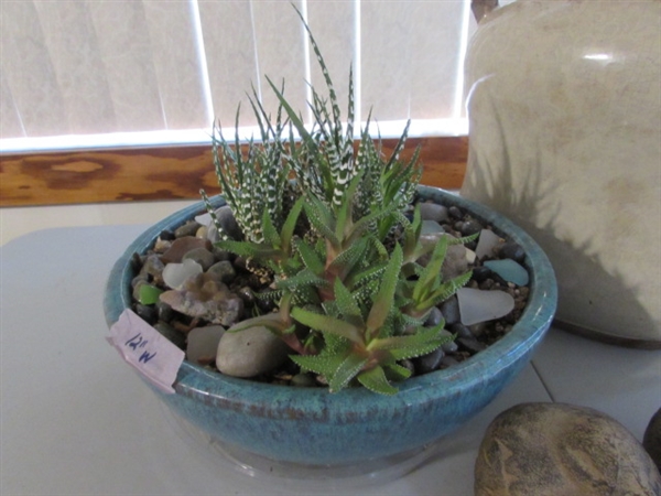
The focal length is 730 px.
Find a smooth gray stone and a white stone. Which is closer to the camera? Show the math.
Smooth gray stone: pixel (250, 352), depth ≈ 48.5 cm
White stone: pixel (483, 304), depth ≈ 55.0 cm
Compare the depths: 48.5 < 55.0
Closer to the camera: smooth gray stone
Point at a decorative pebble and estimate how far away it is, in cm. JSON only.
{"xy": [206, 300], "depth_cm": 55.4}
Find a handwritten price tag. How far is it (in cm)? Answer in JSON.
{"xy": [147, 351], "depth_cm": 49.1}
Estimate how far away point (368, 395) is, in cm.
44.9
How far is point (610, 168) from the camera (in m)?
0.57
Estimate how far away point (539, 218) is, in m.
0.64
